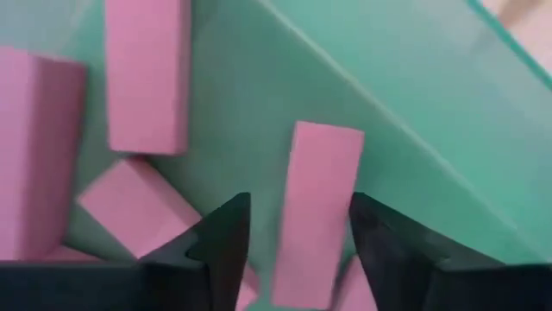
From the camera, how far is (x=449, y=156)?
4.81 inches

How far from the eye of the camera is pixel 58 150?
0.342ft

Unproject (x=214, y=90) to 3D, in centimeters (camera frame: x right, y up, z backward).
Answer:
(-2.5, 2.7, -11.0)

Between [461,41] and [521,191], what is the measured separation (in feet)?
0.25

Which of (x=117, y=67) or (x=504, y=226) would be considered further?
(x=504, y=226)

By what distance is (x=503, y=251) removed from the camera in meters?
0.14

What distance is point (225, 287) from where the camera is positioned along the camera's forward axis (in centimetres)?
7.1

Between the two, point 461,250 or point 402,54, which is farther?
point 402,54

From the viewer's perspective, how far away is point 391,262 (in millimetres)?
77

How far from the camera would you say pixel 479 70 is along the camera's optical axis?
11.4 cm

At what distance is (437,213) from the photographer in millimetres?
126

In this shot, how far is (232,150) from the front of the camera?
0.11 meters

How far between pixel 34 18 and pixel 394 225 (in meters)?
0.14

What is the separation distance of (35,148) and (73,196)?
37 mm

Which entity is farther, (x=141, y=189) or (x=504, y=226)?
(x=504, y=226)

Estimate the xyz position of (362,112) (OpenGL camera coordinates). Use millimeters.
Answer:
(35, 19, -115)

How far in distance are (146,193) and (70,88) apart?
0.04 m

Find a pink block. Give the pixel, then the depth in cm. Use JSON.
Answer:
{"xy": [315, 212], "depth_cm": 10.0}
